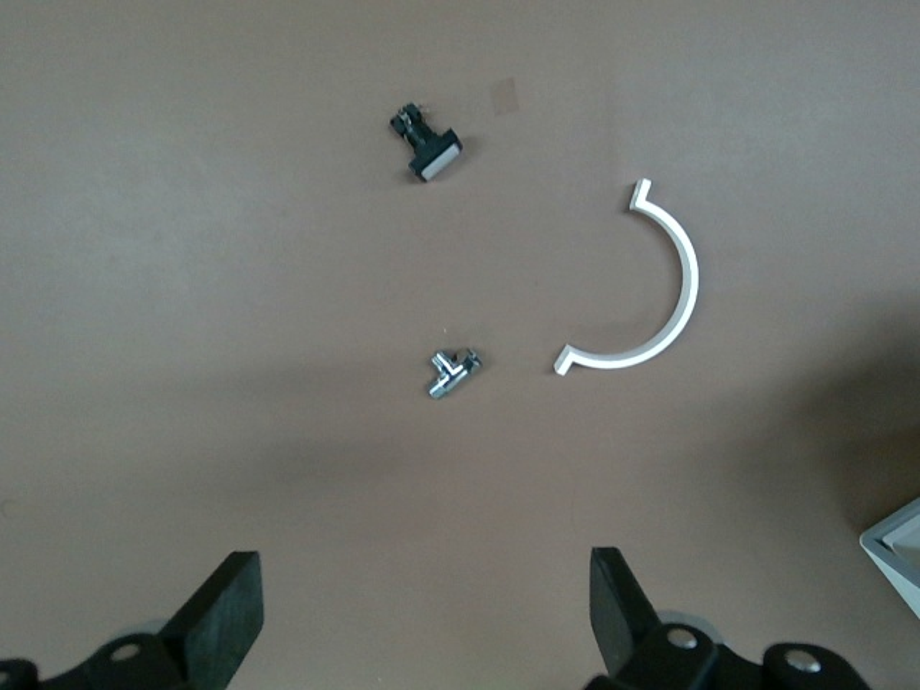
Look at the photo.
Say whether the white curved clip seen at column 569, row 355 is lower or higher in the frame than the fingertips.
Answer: higher
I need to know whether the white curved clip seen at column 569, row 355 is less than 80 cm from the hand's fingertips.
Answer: yes
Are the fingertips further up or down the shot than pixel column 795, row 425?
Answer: down
